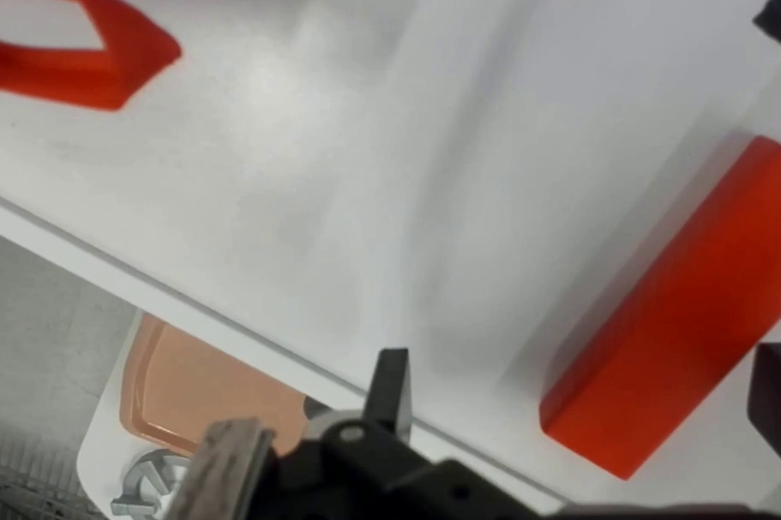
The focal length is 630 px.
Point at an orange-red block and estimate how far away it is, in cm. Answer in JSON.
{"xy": [777, 220], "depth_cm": 14.5}
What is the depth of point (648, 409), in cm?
16.7
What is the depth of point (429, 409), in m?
0.187
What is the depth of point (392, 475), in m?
0.098
